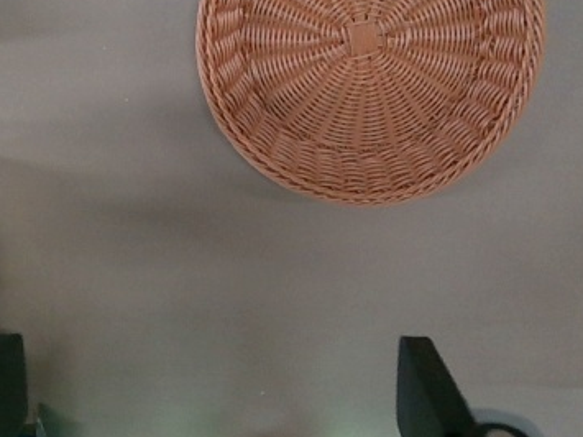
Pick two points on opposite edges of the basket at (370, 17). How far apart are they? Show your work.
True span: about 28.8 cm
Edges: (197, 32), (542, 32)
Apparent span = 542 - 197 = 345 px
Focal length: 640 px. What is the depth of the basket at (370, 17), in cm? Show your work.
Distance = focal length * true span / apparent span = 640 * 28.8 / 345 = 53.4 cm
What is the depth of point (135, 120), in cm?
61.9
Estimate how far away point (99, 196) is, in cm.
64.2
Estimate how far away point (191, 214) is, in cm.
64.5
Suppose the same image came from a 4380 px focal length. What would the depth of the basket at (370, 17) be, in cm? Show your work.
Distance = focal length * true span / apparent span = 4380 * 28.8 / 345 = 365.6 cm
